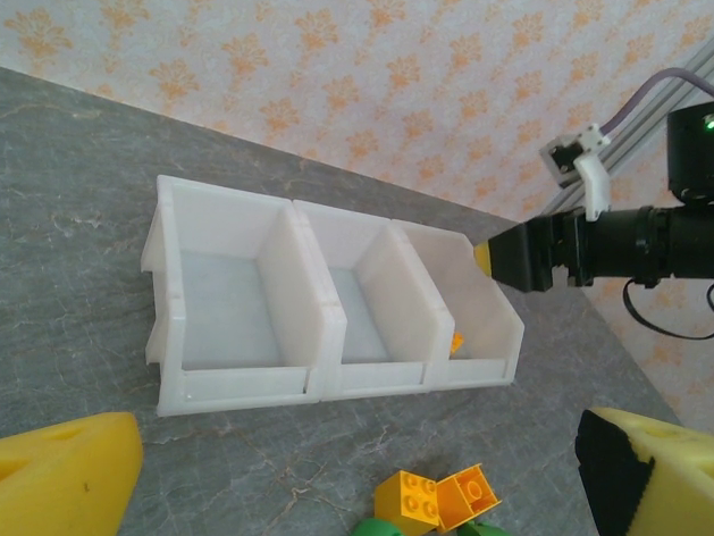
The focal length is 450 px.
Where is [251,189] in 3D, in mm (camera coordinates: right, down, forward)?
(-128, -96, 540)

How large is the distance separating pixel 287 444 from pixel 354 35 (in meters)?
0.503

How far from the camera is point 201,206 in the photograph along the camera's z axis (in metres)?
0.378

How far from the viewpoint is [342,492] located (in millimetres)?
336

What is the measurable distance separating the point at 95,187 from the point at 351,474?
34.7 centimetres

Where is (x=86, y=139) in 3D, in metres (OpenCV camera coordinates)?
(-0.281, -0.134, 0.455)

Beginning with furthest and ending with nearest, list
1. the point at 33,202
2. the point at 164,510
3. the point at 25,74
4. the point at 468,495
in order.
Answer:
the point at 25,74, the point at 33,202, the point at 468,495, the point at 164,510

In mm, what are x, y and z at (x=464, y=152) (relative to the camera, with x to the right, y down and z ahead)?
(189, -202, 785)

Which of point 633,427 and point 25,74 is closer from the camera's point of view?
point 633,427

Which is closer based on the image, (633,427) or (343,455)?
(633,427)

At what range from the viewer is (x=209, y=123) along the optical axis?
590 millimetres

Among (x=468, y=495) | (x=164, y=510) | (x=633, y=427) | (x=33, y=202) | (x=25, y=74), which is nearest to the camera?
(x=633, y=427)

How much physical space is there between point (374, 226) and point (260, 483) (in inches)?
10.65

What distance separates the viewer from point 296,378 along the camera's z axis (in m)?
0.334

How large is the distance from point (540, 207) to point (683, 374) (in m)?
0.404

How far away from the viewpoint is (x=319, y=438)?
0.356 m

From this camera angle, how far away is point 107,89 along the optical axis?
53.1 cm

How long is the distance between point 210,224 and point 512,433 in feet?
1.228

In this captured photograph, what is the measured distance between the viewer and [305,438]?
35.0 cm

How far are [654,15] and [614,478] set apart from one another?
0.848 m

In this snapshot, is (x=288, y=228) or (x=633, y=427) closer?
(x=633, y=427)

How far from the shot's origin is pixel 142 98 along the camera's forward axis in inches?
21.61

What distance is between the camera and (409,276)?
1.456 ft
